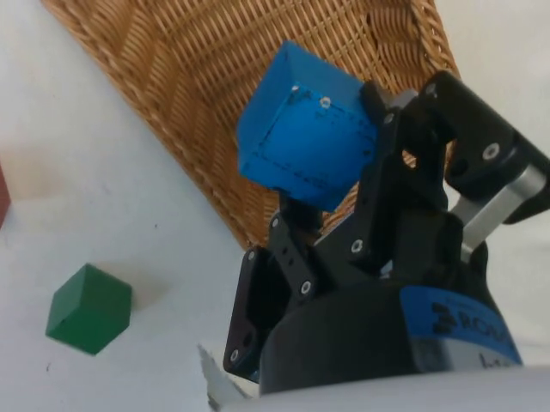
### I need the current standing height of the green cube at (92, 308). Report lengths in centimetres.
about 5.1 cm

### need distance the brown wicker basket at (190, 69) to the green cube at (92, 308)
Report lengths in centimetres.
about 21.5 cm

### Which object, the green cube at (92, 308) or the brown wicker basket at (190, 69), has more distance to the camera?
the green cube

